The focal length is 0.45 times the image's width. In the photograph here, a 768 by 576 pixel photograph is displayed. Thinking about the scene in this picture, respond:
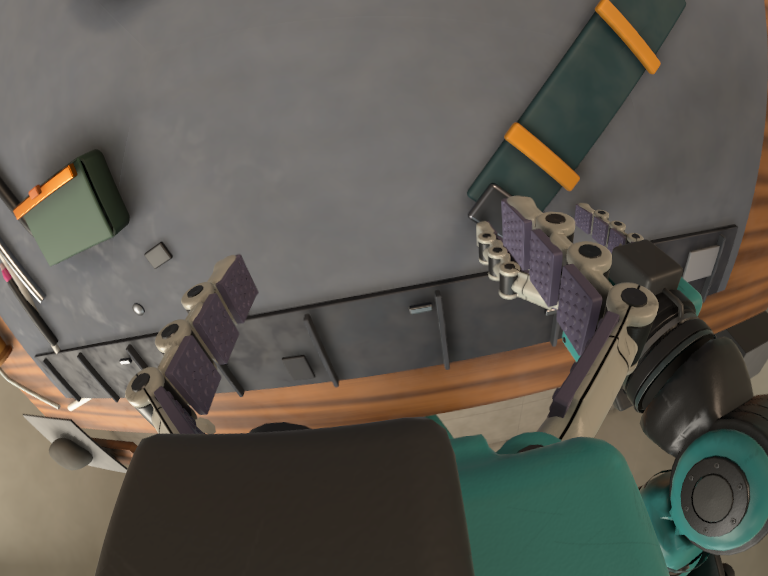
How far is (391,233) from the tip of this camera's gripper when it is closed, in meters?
0.173

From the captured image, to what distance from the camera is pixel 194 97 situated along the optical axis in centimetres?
23.3

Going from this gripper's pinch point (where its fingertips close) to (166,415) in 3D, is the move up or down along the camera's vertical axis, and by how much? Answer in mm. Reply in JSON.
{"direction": "down", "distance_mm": 52}

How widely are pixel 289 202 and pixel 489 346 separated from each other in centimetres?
27.5

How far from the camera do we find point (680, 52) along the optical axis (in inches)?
7.76

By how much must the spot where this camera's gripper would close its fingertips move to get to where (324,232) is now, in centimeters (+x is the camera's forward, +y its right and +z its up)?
(16.6, -5.0, 3.3)

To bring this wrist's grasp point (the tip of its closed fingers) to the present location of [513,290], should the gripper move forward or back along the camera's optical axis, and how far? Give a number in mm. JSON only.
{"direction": "forward", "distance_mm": 84}

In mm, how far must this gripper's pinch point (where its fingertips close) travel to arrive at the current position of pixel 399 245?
179

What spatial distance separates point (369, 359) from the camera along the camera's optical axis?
401 millimetres

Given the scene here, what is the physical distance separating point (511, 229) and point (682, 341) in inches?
4.26

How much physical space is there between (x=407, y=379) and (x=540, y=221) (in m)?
0.373

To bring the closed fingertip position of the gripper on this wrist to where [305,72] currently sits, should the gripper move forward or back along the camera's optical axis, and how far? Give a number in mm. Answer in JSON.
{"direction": "forward", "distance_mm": 83}

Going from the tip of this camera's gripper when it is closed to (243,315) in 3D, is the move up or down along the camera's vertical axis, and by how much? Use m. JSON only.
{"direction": "down", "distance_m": 0.030}

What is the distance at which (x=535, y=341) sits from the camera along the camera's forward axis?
396mm

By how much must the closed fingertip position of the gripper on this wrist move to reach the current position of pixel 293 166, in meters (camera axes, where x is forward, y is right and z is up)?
(0.128, -0.072, 0.086)

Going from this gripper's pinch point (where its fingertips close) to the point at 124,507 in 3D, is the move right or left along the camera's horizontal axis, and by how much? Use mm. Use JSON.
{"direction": "left", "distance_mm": 17}

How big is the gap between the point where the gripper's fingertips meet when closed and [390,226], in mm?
170

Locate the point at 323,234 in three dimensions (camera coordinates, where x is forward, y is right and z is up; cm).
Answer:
(31.6, -5.6, 5.0)

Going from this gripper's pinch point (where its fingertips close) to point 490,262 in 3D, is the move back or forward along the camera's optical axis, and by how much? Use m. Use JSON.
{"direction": "forward", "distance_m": 0.105}

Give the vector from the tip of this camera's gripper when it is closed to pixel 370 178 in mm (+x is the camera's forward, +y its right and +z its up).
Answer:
(138, -6, 76)
